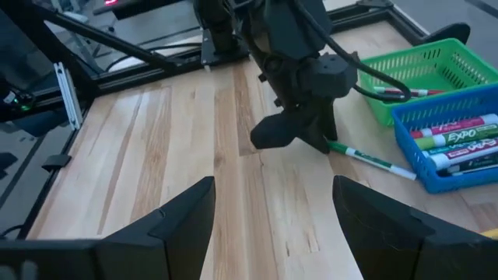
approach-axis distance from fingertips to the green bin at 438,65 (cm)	33.1
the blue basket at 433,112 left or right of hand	right
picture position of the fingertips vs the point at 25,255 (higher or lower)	higher
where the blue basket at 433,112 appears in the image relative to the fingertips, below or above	above
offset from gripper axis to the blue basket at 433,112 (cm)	right 22.9 / down 2.4
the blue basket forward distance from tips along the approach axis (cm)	22.6
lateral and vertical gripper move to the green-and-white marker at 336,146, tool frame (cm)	right 11.6 / down 8.2
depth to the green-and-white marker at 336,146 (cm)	37.2
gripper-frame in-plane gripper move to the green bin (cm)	right 29.6 / up 2.8
